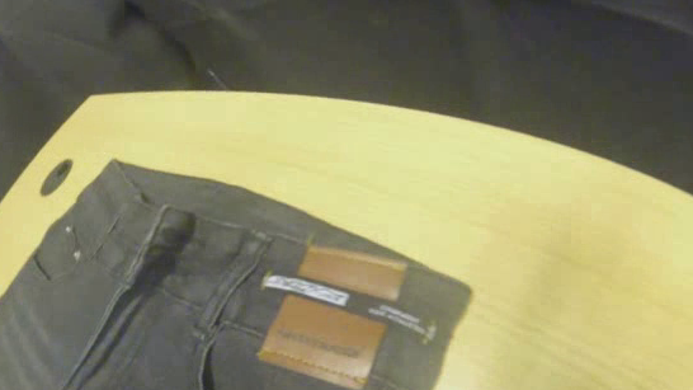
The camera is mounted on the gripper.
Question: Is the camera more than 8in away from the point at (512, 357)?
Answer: Nope

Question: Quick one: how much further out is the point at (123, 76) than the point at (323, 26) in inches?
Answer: 9.4in

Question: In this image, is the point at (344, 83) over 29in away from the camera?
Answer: Nope

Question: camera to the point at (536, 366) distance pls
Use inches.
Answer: 5.4in

